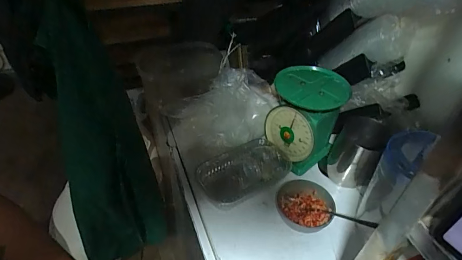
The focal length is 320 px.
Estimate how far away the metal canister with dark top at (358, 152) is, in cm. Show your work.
Edges: (371, 118), (340, 185)
True size ~ 17.4 cm
Size in pixels = sqrt((371 - 340)**2 + (185 - 118)**2) = 74 px
Distance from the camera = focal length * true size / size in pixels = 320 * 17.4 / 74 = 75.2 cm
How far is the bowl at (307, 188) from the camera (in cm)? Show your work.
Edges: (275, 206), (335, 206)
True size ~ 12.3 cm
Size in pixels = 335 - 275 = 60 px
Distance from the camera = focal length * true size / size in pixels = 320 * 12.3 / 60 = 65.6 cm
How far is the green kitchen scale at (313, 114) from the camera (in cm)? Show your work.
Edges: (332, 70), (292, 172)
True size ~ 26.1 cm
Size in pixels = sqrt((332 - 292)**2 + (172 - 70)**2) = 110 px
Distance from the camera = focal length * true size / size in pixels = 320 * 26.1 / 110 = 75.9 cm
